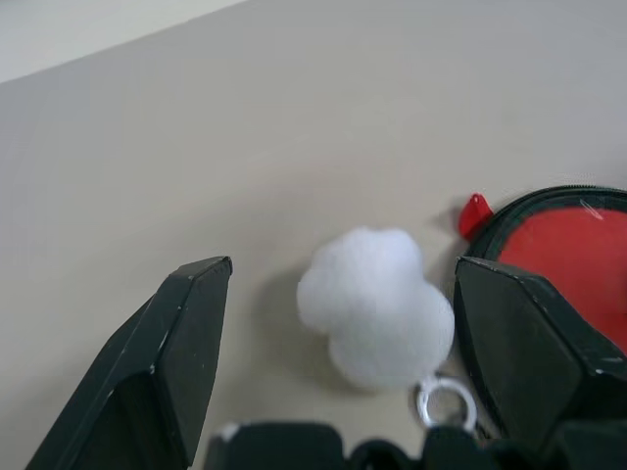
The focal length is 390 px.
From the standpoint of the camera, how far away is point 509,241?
17.5 centimetres

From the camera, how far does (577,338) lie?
0.06 meters

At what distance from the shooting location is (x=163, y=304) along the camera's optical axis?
7.0 centimetres

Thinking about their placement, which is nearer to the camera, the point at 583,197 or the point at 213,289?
the point at 213,289

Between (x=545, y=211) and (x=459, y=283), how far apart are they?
0.376ft

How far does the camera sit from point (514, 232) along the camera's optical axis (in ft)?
0.59

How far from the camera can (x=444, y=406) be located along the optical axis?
142 millimetres

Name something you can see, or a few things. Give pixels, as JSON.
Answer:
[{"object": "small metal ring", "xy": [437, 402]}, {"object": "white fluffy pompom", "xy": [377, 305]}]

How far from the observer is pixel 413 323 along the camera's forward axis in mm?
132

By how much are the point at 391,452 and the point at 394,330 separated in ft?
0.25

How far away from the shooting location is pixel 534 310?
0.07m

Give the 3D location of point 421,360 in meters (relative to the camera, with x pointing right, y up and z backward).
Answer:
(0.037, -0.042, -0.132)

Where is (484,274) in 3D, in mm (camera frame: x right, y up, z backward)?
(40, -9, -90)

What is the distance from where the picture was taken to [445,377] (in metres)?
0.15

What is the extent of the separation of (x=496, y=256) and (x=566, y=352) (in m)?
0.11
